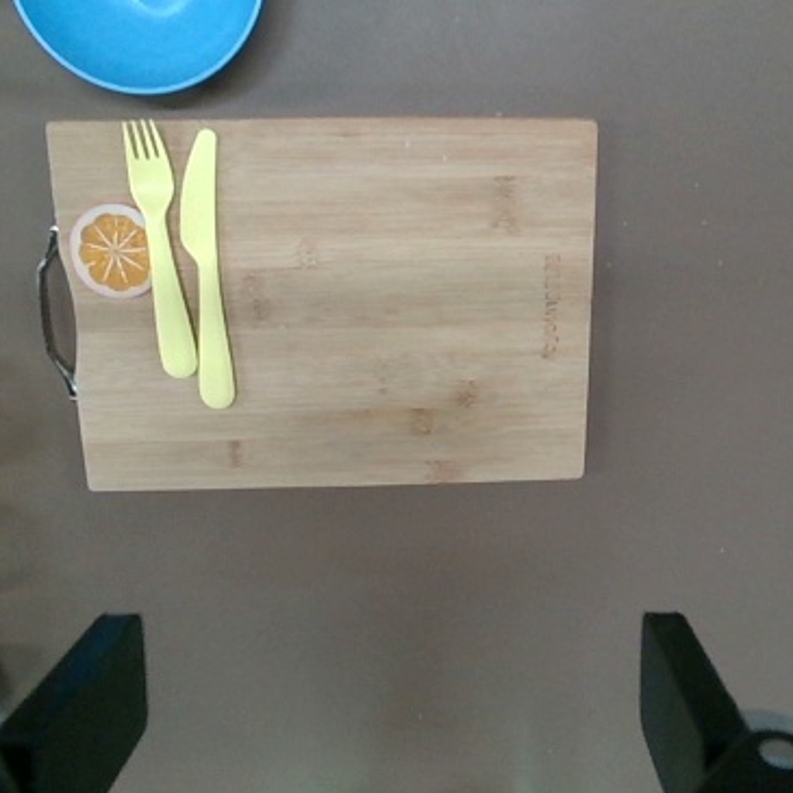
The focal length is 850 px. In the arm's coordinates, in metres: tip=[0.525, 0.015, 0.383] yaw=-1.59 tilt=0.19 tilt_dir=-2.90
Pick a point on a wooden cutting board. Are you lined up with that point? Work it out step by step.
Wooden cutting board: pixel (405, 259)
Going straight down, the gripper lands at: (399, 251)
Offset right in the image ≈ 0.003 m
Offset up in the image ≈ -0.005 m
Image right, in the arm's axes = (cos(yaw), sin(yaw)) = (cos(-1.59), sin(-1.59)) = (-0.019, -1.000)
Image up, in the arm's axes = (-sin(yaw), cos(yaw)) = (1.000, -0.019)
Move = offset right × image right + offset up × image up = 0.003 × (-0.019, -1.000) + (-0.005) × (1.000, -0.019) = (-0.005, -0.003) m
Target = tip + move = (0.525, 0.015) + (-0.005, -0.003) = (0.520, 0.012) m
Length of the move = √((-0.005)² + (-0.003)²) = 0.006 m
Lined up (within 0.02 m)? 0.006 < 0.02, so yes
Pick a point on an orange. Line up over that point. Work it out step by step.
Orange: pixel (109, 259)
Going straight down, the gripper lands at: (399, 251)
Offset right in the image ≈ -0.175 m
Offset up in the image ≈ 0.002 m
Image right, in the arm's axes = (cos(yaw), sin(yaw)) = (cos(-1.59), sin(-1.59)) = (-0.019, -1.000)
Image up, in the arm's axes = (-sin(yaw), cos(yaw)) = (1.000, -0.019)
Move = offset right × image right + offset up × image up = -0.175 × (-0.019, -1.000) + 0.002 × (1.000, -0.019) = (0.005, 0.175) m
Target = tip + move = (0.525, 0.015) + (0.005, 0.175) = (0.530, 0.190) m
Length of the move = √(0.005² + 0.175²) = 0.175 m
Lined up already (within 0.02 m)? 0.175 ≥ 0.02, so no
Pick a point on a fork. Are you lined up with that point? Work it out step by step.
Fork: pixel (148, 164)
Going straight down, the gripper lands at: (399, 251)
Offset right in the image ≈ -0.145 m
Offset up in the image ≈ 0.058 m
Image right, in the arm's axes = (cos(yaw), sin(yaw)) = (cos(-1.59), sin(-1.59)) = (-0.019, -1.000)
Image up, in the arm's axes = (-sin(yaw), cos(yaw)) = (1.000, -0.019)
Move = offset right × image right + offset up × image up = -0.145 × (-0.019, -1.000) + 0.058 × (1.000, -0.019) = (0.061, 0.144) m
Target = tip + move = (0.525, 0.015) + (0.061, 0.144) = (0.586, 0.159) m
Length of the move = √(0.061² + 0.144²) = 0.156 m
Lined up (within 0.02 m)? 0.156 ≥ 0.02, so no
